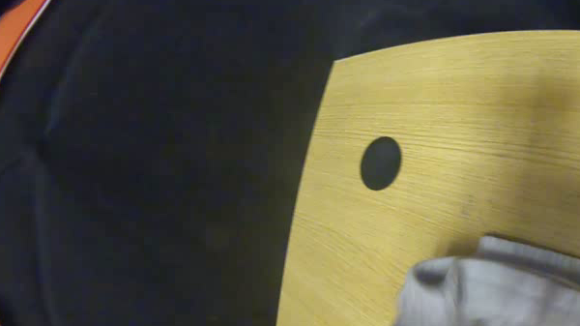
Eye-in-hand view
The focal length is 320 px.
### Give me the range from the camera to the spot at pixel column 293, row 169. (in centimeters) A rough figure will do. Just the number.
48

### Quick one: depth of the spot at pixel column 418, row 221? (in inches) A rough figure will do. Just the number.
11

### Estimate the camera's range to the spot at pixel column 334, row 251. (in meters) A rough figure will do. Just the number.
0.37

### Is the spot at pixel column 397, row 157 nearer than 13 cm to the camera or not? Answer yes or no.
no

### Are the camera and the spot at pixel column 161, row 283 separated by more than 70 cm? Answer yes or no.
no

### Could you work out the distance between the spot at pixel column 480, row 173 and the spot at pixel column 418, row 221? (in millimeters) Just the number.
82

